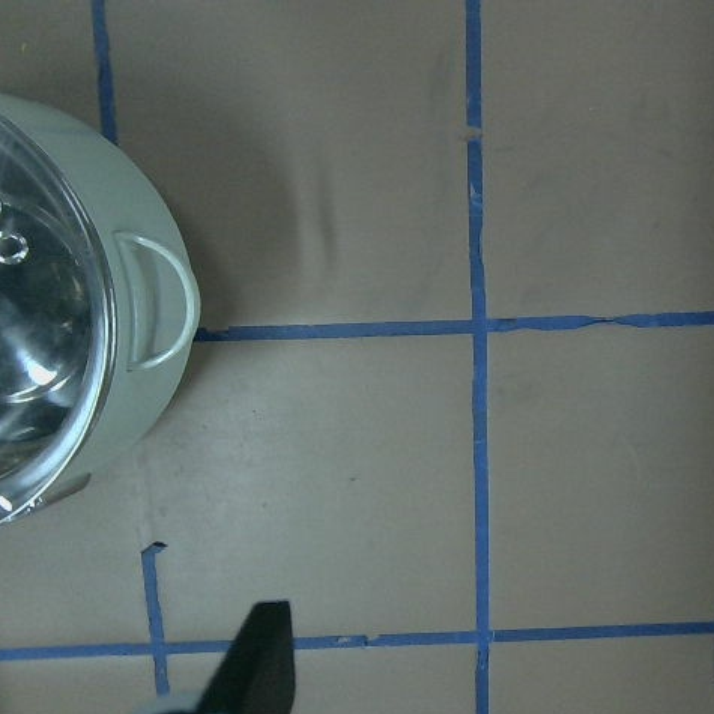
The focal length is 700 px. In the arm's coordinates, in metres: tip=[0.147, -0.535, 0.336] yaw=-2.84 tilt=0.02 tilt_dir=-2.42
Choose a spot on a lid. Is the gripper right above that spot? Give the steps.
Lid: at (35, 274)
Where the gripper would land: (455, 394)
Error right in the picture ≈ -0.261 m
Error up in the picture ≈ 0.089 m
Picture right, in the arm's axes = (cos(yaw), sin(yaw)) = (cos(-2.84), sin(-2.84)) = (-0.955, -0.297)
Picture up, in the arm's axes = (-sin(yaw), cos(yaw)) = (0.297, -0.955)
Move = error right × picture right + error up × picture up = -0.261 × (-0.955, -0.297) + 0.089 × (0.297, -0.955) = (0.276, -0.007) m
Target = tip + move = (0.147, -0.535) + (0.276, -0.007) = (0.423, -0.542) m
Length of the move = √(0.276² + (-0.007)²) = 0.276 m
Lined up (within 0.02 m)? 0.276 ≥ 0.02, so no
